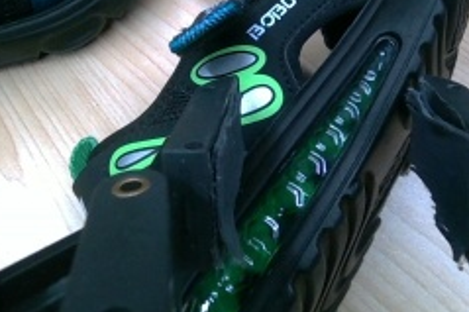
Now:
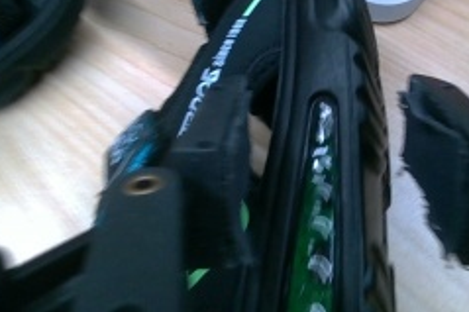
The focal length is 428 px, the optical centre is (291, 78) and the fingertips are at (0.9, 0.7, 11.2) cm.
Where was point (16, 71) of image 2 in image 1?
[91, 17]
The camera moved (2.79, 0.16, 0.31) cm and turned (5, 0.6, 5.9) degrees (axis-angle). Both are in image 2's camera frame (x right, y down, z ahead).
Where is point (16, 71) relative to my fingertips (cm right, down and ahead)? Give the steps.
In image 1: (91, 17)
Lens distortion: small
Without the rotation = (91, 17) rotated by (-5, -0.6, -5.9) degrees = (84, 75)
Disparity in x = 84 - 16 = 68 px
Pixels from centre = 84 - 291 = -207 px
Depth = (focal length * move right - pixels from centre * move ahead) / disparity = (428 * 2.79 - (-207) * 0.31) / 68 = (1194.12 - (-64.17)) / 68 = 1258.29 / 68 = 18.5 cm
Right of the camera = (x - centre x) * depth / focal length = (16 - 291) * 18.5 / 428 = -11.9 cm
Down from the camera = (y - centre y) * depth / focal length = (71 - 78) * 18.5 / 428 = -0.3 cm
From the fingertips = (right, down, depth) - fingertips = (-11.9, -0.3, 18.5) - (0.9, 0.7, 11.2) = (-12.8, -1.0, 7.3) cm
Between the fingers? no
